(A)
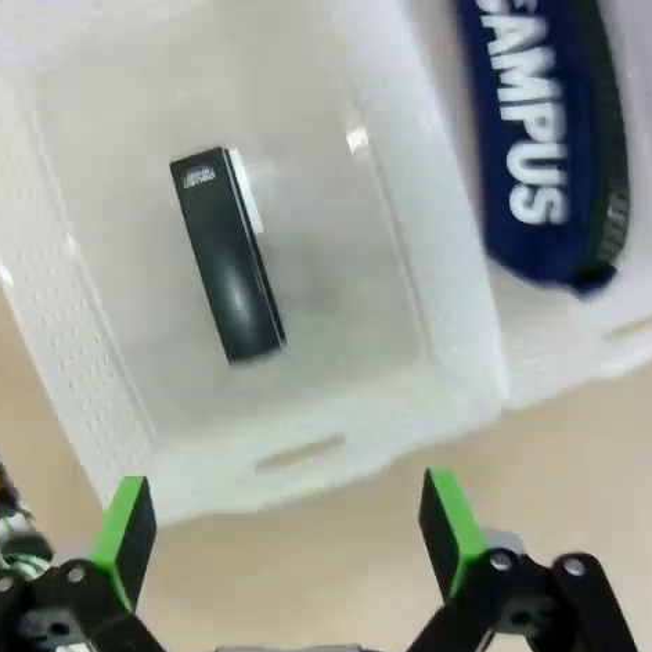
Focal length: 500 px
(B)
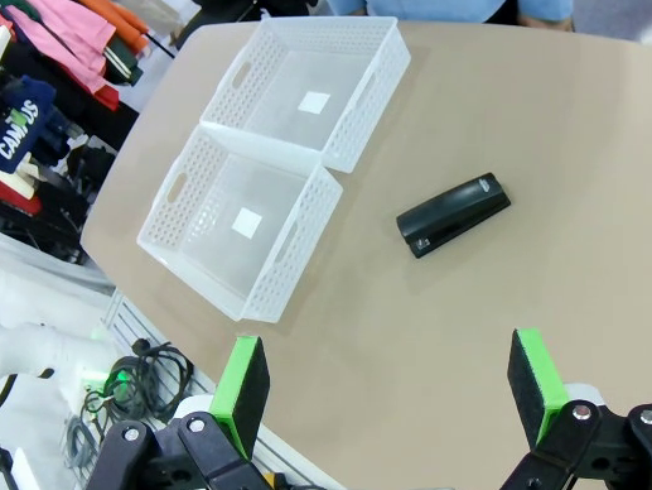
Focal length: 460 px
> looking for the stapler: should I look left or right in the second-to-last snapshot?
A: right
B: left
B
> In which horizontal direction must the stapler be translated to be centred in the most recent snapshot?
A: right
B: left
B
